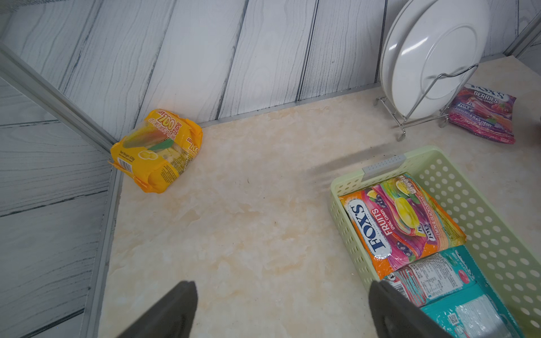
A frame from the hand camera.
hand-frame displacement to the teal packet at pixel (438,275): right by 24.3 cm, down by 16.0 cm and forward by 13.0 cm
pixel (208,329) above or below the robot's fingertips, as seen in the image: below
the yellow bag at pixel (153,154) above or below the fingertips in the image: above
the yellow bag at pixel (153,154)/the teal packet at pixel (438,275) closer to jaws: the teal packet
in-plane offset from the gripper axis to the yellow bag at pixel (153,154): left by 25.6 cm and down by 4.5 cm
